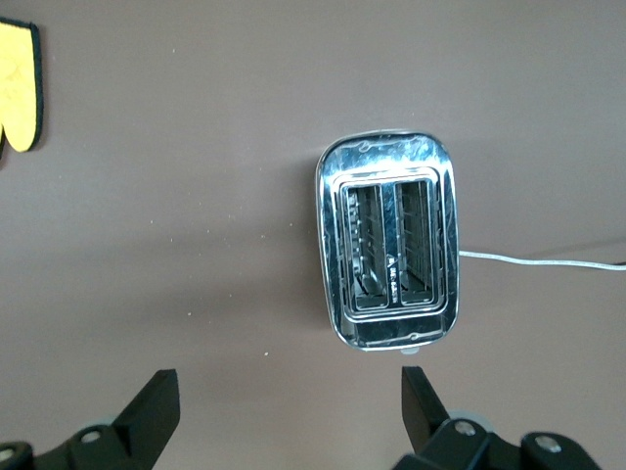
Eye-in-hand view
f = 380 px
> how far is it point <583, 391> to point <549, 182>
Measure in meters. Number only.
0.365
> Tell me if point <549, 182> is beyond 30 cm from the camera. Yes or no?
Yes.
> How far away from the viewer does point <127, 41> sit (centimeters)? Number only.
55.5
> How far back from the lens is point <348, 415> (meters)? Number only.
0.642
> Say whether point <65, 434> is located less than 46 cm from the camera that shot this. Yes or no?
No.
